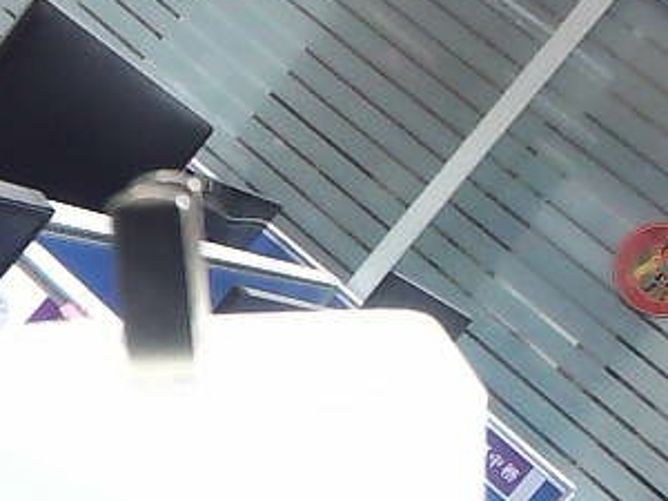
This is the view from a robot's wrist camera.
From this vantage point, how far off is the spot at 626,408? ~1.63 m
quick q: the spot at 577,475 under 3.9 m from the cam? yes
How far would I have to move to get from the spot at 606,192 to the spot at 450,212 in a straight line? ~0.27 m
